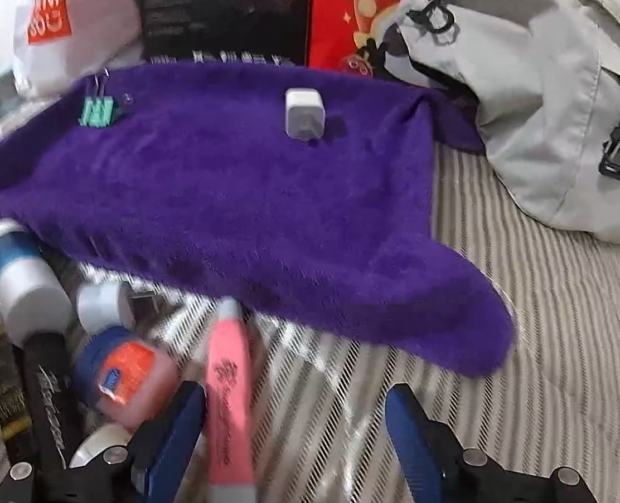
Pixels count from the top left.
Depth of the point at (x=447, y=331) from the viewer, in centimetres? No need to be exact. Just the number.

12

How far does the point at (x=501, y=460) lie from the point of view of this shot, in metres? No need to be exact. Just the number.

0.10

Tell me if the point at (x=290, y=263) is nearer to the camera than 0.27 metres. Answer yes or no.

yes

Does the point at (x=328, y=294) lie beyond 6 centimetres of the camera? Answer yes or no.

yes

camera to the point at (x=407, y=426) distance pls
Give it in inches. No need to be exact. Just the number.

3

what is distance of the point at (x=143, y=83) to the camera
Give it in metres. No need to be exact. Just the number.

0.28

